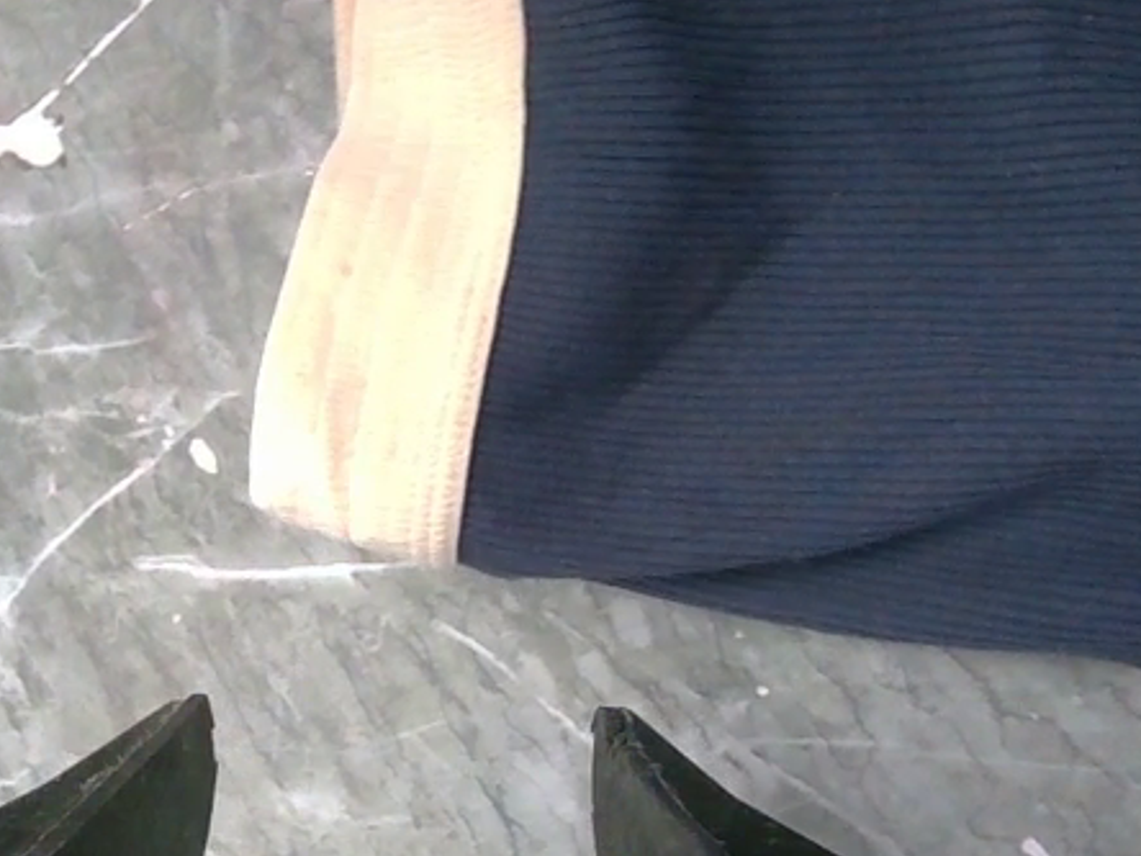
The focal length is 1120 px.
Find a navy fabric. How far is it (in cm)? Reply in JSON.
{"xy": [1003, 343], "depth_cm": 15.7}
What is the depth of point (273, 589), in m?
0.236
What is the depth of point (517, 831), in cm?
21.9
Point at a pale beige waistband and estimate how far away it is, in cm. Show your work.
Position in the image: (404, 237)
Opposite edges: (296, 241), (504, 278)
Size in the image = sqrt((504 - 296)^2 + (278 - 241)^2) = 211 px
Physical size: about 3.4 cm
Distance from the camera = focal length * physical size / size in the image = 1120 * 3.4 / 211 = 18.0 cm
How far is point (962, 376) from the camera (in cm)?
16.0
